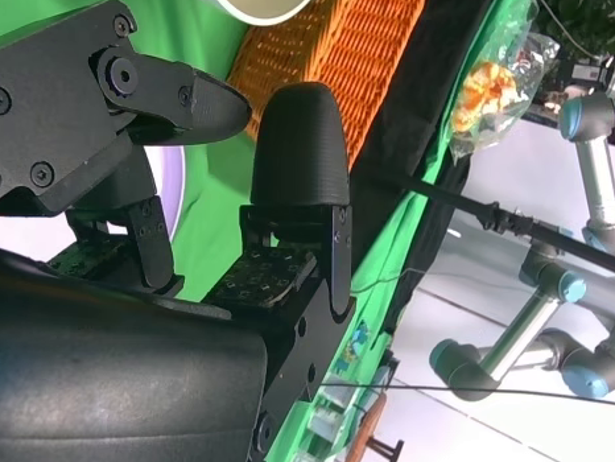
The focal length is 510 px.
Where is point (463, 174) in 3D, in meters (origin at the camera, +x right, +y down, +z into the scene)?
(0.397, -0.144, 1.335)

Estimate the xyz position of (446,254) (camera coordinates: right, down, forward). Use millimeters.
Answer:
(448, 74, 1696)

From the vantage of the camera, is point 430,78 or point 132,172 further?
point 430,78

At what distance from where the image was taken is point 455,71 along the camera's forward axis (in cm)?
95.5

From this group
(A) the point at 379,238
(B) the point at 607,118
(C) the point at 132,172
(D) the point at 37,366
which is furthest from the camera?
(B) the point at 607,118

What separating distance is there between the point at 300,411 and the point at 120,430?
0.859 m

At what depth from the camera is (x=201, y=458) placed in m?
0.088

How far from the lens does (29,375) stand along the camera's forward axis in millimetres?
62

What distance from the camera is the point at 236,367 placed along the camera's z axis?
9.5cm

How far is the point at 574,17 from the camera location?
12.245ft

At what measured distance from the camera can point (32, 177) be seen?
93 mm

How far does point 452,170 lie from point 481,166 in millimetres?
734

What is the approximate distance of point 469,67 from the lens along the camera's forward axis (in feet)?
3.194

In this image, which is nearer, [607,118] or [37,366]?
[37,366]

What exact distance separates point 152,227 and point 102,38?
0.218 ft

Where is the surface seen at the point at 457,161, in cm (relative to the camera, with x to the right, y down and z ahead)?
(33.6, -15.7, 117.7)

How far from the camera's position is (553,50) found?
3.237ft

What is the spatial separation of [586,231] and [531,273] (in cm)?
28.4

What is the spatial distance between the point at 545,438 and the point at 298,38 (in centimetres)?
183.7

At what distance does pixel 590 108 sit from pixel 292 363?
4.968 ft

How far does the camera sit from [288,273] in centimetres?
15.2

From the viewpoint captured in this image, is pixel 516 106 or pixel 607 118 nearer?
pixel 516 106

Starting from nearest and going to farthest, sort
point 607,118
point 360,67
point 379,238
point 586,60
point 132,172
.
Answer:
point 132,172
point 360,67
point 379,238
point 586,60
point 607,118
